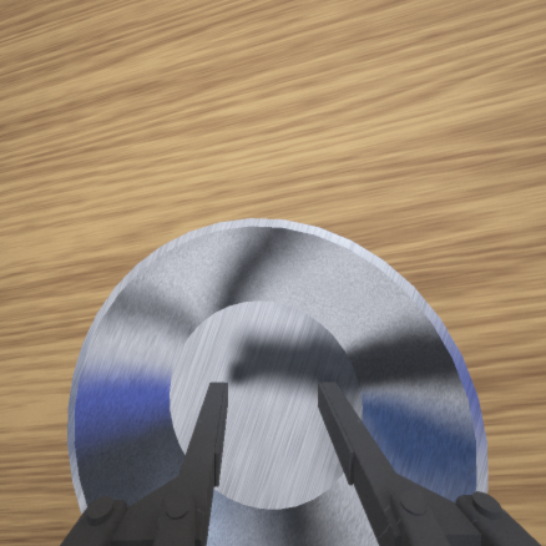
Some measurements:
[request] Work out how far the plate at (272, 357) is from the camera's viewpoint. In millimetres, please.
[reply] 123 millimetres
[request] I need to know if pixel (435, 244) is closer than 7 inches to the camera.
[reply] Yep
